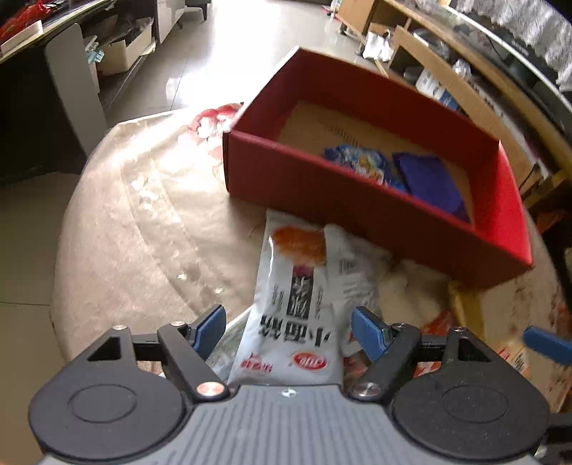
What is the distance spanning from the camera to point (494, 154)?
0.816ft

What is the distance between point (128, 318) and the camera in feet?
0.536

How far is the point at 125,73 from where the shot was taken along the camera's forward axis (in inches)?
20.27

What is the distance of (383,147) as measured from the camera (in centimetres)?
27.9

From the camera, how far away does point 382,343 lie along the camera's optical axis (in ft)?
0.317

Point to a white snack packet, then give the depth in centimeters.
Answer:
(293, 279), 17.3 centimeters

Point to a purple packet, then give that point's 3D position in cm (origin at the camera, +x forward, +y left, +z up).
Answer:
(429,179), at (25.3, -15.3, 7.5)

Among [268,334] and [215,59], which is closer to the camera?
[268,334]

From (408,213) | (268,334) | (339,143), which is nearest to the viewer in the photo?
(268,334)

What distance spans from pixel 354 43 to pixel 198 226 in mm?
1584

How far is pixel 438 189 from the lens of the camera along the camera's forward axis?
24.8cm

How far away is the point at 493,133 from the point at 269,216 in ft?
1.704

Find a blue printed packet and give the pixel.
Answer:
[361, 166]

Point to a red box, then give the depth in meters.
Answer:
(322, 190), 0.185 meters

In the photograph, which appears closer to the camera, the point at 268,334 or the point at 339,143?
the point at 268,334

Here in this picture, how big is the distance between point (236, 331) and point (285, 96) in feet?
0.764

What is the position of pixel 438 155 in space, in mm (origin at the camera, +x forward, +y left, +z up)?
(296, -198, 123)

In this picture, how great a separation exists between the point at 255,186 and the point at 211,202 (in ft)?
0.136

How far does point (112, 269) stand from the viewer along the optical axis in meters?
0.175

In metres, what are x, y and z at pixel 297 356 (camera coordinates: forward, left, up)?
(0.150, -0.005, -0.064)

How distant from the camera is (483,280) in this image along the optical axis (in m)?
0.211
